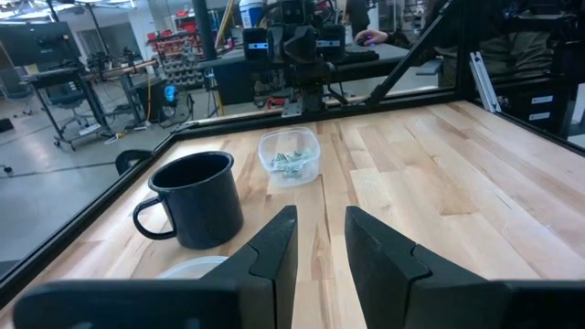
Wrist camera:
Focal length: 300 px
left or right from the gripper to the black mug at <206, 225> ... Left.
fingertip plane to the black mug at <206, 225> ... 0.152 m.
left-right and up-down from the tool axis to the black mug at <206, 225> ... Left: 0.097 m, down: 0.095 m.
